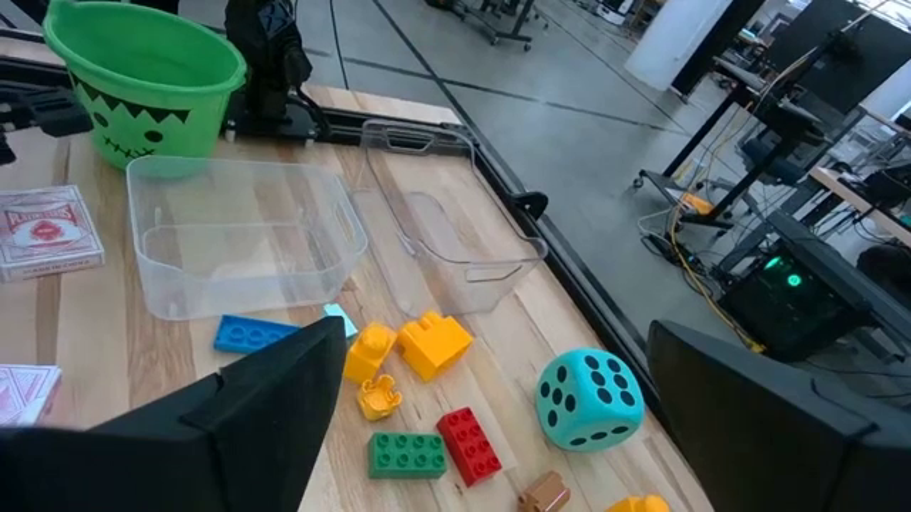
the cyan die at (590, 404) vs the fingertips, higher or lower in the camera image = lower
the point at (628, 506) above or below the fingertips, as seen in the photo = below
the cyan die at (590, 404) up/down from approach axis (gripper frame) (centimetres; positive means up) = -23
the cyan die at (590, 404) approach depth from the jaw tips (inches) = 11
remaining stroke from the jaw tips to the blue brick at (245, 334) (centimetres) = 27
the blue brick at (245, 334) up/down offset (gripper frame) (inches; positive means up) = -6
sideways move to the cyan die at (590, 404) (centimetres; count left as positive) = -12
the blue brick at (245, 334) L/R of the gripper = left
